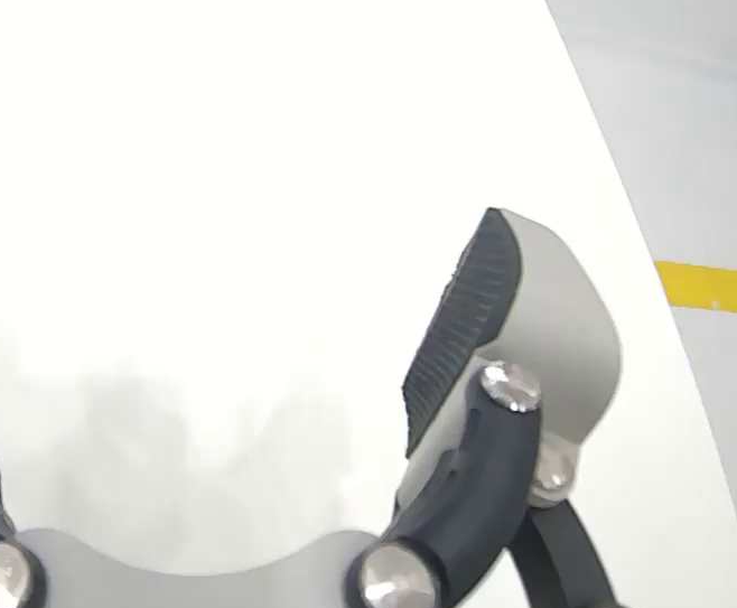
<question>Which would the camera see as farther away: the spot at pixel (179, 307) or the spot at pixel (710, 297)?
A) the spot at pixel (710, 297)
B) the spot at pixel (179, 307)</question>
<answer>A</answer>
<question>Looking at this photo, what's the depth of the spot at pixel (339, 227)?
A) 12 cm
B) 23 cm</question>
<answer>B</answer>
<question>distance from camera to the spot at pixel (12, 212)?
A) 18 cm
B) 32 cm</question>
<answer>A</answer>
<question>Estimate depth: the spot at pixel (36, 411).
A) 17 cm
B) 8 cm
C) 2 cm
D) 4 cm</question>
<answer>A</answer>
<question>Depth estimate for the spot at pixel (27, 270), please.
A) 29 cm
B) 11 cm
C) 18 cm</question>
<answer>C</answer>
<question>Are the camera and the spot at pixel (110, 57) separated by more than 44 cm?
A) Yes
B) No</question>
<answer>B</answer>
